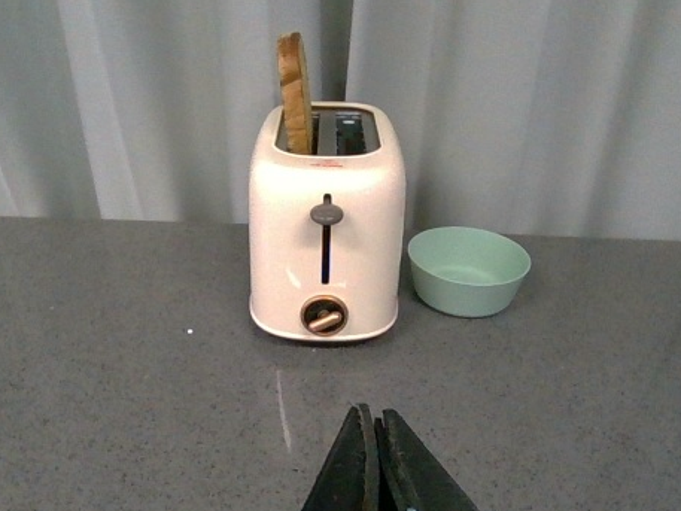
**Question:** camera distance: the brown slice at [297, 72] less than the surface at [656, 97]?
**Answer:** yes

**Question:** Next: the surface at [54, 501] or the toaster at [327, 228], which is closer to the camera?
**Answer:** The closer one is the surface at [54, 501].

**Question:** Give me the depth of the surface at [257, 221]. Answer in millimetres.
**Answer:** 472 mm.

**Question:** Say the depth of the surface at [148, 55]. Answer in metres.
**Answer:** Its depth is about 0.657 m.

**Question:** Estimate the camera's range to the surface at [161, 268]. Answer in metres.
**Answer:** Around 0.649 m.

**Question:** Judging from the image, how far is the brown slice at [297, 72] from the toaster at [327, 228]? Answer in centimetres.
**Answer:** That's roughly 13.4 cm.

